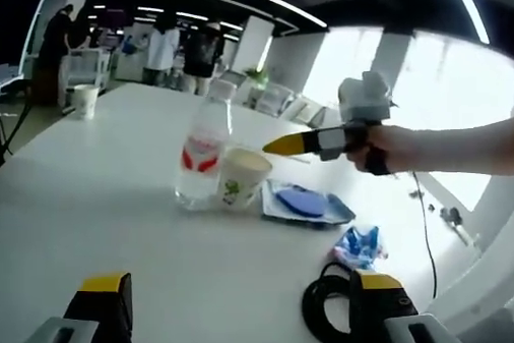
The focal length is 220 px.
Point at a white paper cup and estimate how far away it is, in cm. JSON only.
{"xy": [246, 169], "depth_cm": 28.3}
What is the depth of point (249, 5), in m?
3.83
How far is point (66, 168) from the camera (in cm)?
27.5
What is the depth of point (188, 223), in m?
0.28
